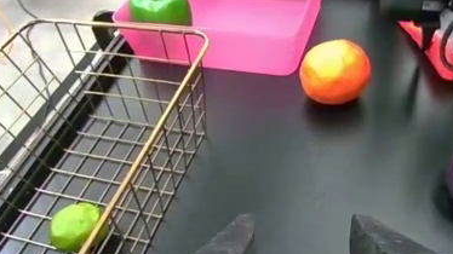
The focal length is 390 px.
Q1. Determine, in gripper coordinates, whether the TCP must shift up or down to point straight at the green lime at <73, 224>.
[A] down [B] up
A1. A

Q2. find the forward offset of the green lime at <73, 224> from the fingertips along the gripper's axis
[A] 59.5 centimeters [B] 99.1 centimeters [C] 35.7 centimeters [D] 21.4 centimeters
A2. D

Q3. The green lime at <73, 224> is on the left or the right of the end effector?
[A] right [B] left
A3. B

